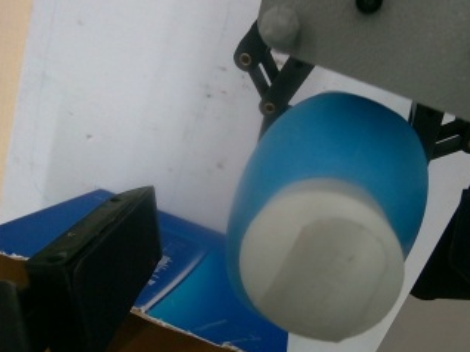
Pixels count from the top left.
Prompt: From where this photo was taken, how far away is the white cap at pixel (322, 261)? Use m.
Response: 0.049 meters

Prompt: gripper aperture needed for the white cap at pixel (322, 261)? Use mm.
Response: 27 millimeters

